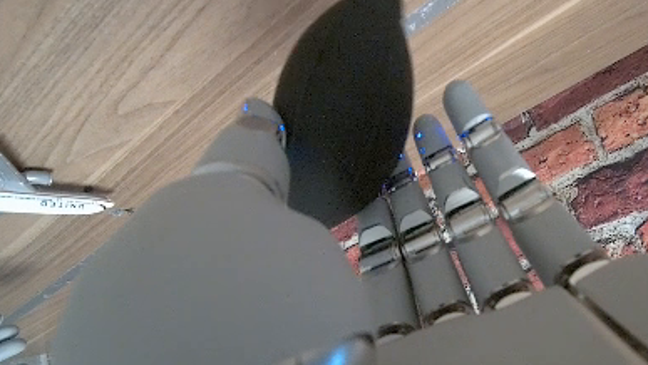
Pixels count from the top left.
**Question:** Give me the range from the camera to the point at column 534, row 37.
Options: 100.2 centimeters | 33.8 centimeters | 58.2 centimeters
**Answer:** 33.8 centimeters

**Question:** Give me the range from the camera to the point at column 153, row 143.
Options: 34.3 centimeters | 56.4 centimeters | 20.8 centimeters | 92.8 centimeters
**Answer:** 34.3 centimeters

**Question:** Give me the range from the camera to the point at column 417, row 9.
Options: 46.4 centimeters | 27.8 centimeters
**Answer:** 27.8 centimeters

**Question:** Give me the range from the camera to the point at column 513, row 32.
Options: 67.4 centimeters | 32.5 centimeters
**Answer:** 32.5 centimeters

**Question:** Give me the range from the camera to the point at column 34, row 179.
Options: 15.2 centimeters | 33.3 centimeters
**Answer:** 33.3 centimeters

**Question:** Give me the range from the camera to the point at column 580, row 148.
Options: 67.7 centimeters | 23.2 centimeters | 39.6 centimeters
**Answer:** 39.6 centimeters

